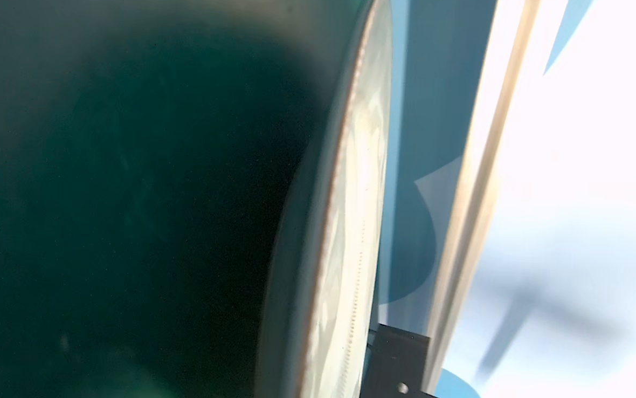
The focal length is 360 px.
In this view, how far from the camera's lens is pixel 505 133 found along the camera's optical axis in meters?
0.260

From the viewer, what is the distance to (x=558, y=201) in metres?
0.332

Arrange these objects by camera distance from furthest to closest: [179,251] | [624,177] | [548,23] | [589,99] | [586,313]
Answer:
[586,313] > [624,177] > [589,99] > [548,23] > [179,251]

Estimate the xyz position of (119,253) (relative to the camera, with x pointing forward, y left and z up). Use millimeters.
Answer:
(75, 44, -11)

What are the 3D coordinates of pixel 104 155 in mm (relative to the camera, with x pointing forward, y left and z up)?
(69, 43, 8)

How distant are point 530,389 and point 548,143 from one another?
0.392 m

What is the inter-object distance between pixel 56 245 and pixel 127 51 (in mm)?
38

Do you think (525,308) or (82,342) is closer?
(82,342)

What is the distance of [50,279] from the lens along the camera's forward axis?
2.38 inches

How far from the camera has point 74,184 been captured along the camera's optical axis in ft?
0.207

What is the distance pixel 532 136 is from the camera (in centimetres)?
30.6

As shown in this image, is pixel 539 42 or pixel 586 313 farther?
pixel 586 313

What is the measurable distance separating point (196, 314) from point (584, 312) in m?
0.433

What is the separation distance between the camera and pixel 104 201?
7.0 cm

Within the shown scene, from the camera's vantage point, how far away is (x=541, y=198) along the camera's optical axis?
0.336 meters

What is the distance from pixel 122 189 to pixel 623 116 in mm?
321

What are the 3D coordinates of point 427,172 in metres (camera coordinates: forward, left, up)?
(0.337, -0.093, 0.018)

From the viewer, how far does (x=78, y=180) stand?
0.064 m

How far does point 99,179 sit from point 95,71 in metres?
0.019

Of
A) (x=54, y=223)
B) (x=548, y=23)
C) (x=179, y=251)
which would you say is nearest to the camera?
(x=54, y=223)

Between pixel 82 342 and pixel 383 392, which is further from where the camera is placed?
pixel 383 392

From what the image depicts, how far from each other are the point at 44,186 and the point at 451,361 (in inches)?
23.98

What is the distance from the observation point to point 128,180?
0.245 feet
